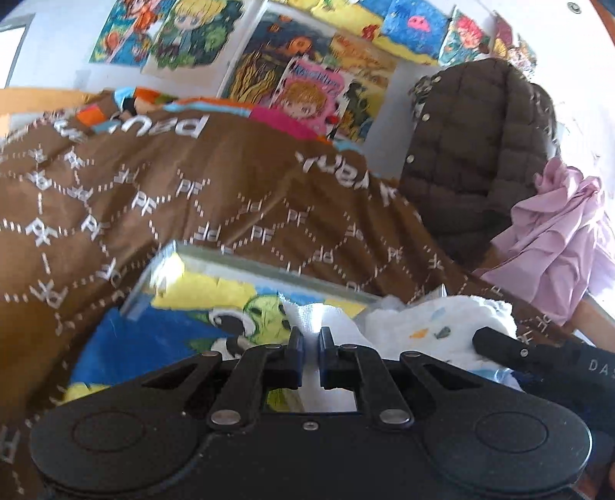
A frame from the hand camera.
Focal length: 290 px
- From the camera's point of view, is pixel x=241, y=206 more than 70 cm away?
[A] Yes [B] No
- B
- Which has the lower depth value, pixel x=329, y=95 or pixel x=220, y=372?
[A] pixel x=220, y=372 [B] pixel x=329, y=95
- A
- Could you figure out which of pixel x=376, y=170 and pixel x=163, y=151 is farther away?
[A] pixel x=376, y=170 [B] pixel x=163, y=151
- A
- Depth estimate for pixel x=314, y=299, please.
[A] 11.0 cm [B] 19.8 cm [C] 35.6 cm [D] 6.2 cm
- C
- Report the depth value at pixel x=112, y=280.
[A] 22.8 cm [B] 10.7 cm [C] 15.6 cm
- A
